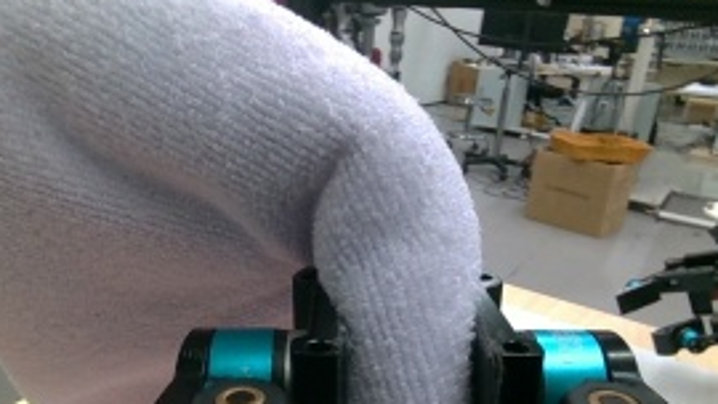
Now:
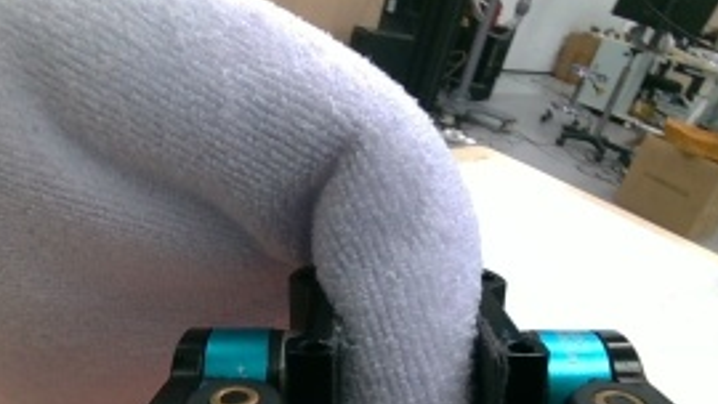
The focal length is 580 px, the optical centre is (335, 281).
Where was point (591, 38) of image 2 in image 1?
[468, 68]
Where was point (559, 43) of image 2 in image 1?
[444, 73]
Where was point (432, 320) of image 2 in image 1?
moved
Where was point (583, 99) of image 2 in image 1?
[476, 122]
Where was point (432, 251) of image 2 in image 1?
moved
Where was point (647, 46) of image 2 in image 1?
[518, 67]
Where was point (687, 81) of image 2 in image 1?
[567, 83]
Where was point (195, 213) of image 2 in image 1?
moved
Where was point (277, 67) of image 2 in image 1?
moved
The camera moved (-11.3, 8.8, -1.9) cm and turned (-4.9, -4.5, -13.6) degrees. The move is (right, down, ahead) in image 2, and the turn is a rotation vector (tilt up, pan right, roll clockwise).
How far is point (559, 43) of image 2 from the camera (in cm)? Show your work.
In image 1: (444, 73)
Lens distortion: small
With the camera's turn undone = (444, 73) rotated by (4.9, 4.5, 13.6) degrees = (551, 50)
Parallax in x = 551 − 559 = -8 px, too small to triangulate
Estimated depth ≈ 447.9 cm
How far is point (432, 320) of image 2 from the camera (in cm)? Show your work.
In image 1: it moved, so can't triangulate
Estimated depth ≈ 8.5 cm
